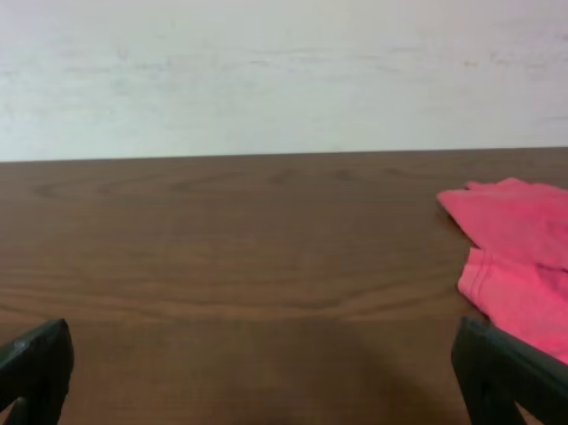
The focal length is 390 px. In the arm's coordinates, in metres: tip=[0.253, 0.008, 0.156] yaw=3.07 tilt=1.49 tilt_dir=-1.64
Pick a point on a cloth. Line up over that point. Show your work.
Cloth: pixel (554, 277)
Spot straight below the gripper: below the image
Offset right in the image ≈ 0.241 m
Offset up in the image ≈ 0.193 m
Image right, in the arm's axes = (cos(yaw), sin(yaw)) = (cos(3.07), sin(3.07)) = (-0.997, 0.072)
Image up, in the arm's axes = (-sin(yaw), cos(yaw)) = (-0.072, -0.997)
Move = offset right · image right + offset up · image up = 0.241 · (-0.997, 0.072) + 0.193 · (-0.072, -0.997) = (-0.254, -0.175) m
Target = tip + move = (0.253, 0.008) + (-0.254, -0.175) = (-0.001, -0.167) m
Distance to move = √((-0.254)² + (-0.175)²) = 0.308 m
Lined up already (within 0.02 m)? 0.308 ≥ 0.02, so no
